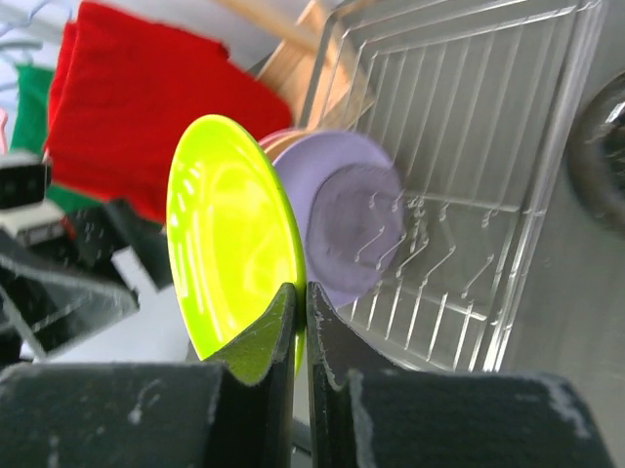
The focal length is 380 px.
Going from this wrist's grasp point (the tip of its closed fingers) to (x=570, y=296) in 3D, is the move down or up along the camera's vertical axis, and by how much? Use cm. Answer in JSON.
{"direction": "down", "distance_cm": 3.3}

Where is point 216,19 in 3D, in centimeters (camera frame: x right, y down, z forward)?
(-18.6, -42.1, 73.3)

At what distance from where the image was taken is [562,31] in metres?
0.376

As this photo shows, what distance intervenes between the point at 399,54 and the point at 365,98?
76 mm

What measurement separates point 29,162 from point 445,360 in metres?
0.433

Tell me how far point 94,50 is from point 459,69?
0.475 metres

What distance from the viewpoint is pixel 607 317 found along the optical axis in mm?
312

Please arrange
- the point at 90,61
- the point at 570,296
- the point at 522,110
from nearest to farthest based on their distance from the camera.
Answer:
the point at 570,296
the point at 522,110
the point at 90,61

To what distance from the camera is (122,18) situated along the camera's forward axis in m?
0.559

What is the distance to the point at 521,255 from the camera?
37.0 centimetres

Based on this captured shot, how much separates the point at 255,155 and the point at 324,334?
84mm

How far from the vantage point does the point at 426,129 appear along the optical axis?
483 millimetres

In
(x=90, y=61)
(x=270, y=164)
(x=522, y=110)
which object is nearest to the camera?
(x=270, y=164)

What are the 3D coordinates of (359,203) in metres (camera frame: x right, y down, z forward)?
(0.054, -0.038, 0.433)

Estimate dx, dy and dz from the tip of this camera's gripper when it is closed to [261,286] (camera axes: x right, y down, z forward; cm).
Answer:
(-2.2, 0.4, 4.2)

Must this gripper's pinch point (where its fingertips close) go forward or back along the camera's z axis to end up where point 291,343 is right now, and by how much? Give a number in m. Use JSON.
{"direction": "back", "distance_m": 0.062}

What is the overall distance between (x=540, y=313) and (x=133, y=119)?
53.3 centimetres

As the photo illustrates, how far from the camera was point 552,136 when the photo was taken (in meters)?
0.367

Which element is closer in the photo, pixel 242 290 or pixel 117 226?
pixel 242 290

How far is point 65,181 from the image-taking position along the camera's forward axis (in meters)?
0.488

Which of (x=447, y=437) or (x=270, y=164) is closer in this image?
(x=447, y=437)

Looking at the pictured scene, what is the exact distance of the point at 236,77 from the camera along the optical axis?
0.642 meters

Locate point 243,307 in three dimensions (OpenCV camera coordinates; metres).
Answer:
(-0.037, 0.038, 0.207)

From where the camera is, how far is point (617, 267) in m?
0.313

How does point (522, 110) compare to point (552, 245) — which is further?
point (522, 110)

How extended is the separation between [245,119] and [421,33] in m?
0.296

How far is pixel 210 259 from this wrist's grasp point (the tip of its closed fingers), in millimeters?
104
